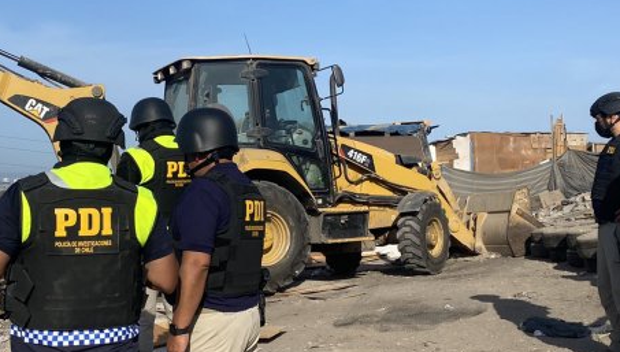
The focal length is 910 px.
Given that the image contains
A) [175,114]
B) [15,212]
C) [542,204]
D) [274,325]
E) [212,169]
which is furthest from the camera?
[542,204]

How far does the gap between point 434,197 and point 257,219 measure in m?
8.93

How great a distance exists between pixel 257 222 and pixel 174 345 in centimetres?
66

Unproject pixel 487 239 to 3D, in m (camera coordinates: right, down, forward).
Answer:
(2.70, 0.96, 14.32)

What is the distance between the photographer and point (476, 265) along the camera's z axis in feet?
43.2

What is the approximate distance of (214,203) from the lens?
149 inches

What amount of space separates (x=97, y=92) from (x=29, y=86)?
0.86m

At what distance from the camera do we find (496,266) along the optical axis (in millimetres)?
12608

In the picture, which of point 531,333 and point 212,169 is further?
point 531,333

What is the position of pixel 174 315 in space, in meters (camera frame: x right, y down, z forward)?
(-0.56, 0.58, 3.75)

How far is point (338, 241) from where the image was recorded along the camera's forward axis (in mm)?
11402

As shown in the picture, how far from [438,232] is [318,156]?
2362 mm

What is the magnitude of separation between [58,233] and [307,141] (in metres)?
8.10

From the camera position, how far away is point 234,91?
10646mm

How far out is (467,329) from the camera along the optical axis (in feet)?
25.9

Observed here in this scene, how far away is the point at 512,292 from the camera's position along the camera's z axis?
9750 millimetres

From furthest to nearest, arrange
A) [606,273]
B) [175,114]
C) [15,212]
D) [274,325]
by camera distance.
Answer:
[175,114], [274,325], [606,273], [15,212]

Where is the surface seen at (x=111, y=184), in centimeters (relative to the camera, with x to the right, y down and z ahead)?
(-75, 3, 339)

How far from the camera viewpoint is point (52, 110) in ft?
34.9

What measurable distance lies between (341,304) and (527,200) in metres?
6.62

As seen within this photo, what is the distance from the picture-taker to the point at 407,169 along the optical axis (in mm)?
13131

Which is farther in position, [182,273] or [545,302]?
[545,302]

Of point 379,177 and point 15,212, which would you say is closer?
point 15,212
